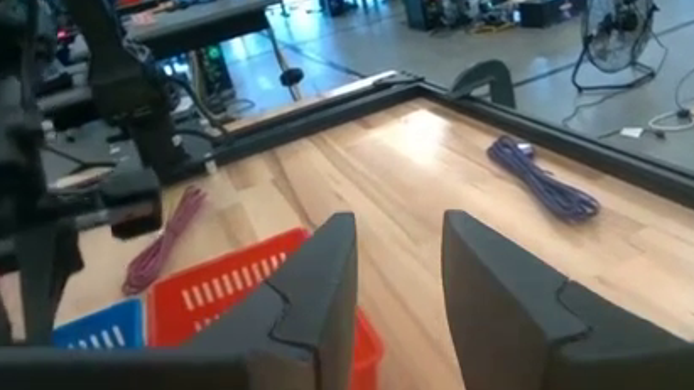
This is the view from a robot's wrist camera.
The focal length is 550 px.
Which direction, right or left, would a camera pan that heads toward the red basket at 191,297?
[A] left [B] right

A

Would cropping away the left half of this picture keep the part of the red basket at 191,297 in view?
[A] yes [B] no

B

